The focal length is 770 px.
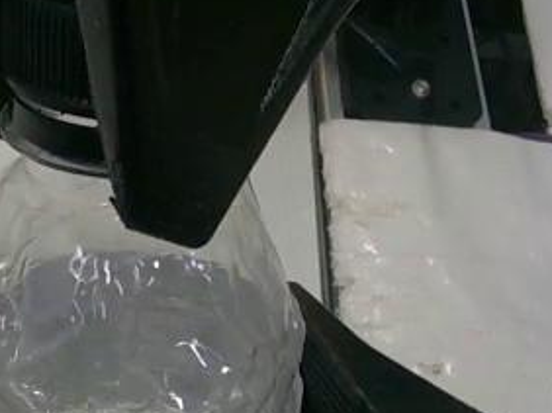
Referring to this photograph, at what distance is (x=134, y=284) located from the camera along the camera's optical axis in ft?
0.301

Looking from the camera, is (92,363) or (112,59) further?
(92,363)

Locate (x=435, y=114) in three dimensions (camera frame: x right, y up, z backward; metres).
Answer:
(0.079, 0.047, -0.404)

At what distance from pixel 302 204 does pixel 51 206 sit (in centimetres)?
27.9

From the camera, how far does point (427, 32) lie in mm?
426

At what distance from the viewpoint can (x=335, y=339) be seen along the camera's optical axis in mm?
114

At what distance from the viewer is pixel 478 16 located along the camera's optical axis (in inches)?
17.49

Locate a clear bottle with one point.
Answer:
[112, 382]

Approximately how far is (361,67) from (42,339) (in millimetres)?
332

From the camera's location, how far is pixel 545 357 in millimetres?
363

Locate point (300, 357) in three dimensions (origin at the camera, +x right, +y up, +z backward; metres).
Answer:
(0.003, -0.022, -0.114)

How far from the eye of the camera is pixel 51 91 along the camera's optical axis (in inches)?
2.99

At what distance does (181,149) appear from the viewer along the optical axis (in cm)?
7.6

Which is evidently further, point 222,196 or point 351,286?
point 351,286

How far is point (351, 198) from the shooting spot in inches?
14.57

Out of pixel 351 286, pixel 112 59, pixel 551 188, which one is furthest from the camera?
pixel 551 188

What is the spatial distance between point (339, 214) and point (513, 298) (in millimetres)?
89
